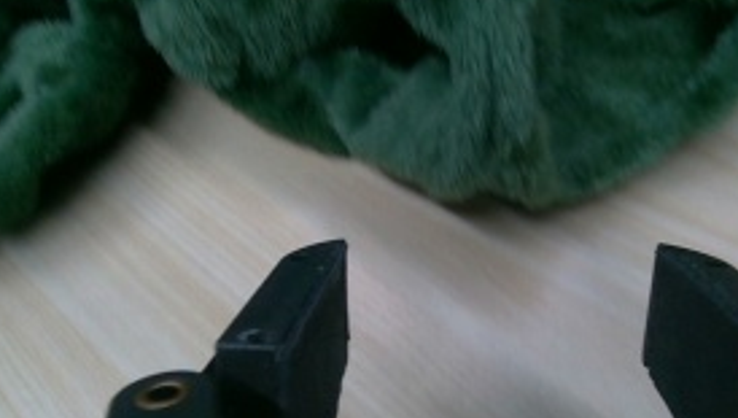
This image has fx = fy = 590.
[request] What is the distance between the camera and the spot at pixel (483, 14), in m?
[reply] I'd say 0.129 metres.
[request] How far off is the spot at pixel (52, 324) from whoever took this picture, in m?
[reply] 0.161 metres from the camera.
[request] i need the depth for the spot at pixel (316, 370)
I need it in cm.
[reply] 7.8 centimetres from the camera.
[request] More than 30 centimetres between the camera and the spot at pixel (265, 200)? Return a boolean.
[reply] false
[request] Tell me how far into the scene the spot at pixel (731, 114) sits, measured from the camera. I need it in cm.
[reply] That's 16.2 centimetres.
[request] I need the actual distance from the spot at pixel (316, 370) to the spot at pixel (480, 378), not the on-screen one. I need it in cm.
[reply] About 6.5 centimetres, straight-line.
